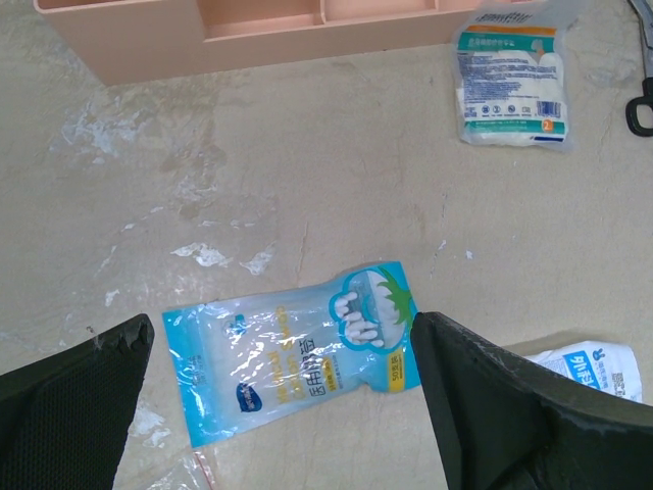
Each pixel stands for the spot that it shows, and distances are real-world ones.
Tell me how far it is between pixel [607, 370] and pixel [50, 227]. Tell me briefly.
My estimate is 408 mm.

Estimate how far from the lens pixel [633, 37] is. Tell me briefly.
About 363 mm from the camera.

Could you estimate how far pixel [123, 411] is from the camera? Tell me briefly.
Approximately 123 mm.

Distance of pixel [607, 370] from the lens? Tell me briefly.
The camera is 315 mm from pixel [607, 370].

